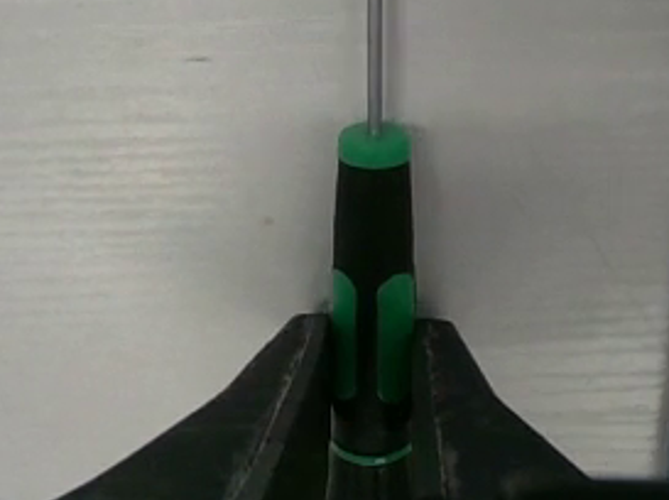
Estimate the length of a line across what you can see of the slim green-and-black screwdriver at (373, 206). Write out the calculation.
Physical size ≈ 1.0 cm
Endpoints: (336, 206), (410, 207)
Apparent size = √((410 − 336)² + (207 − 206)²) = 74 px
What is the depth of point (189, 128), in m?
0.135
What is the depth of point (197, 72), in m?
0.131
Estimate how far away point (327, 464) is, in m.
0.147
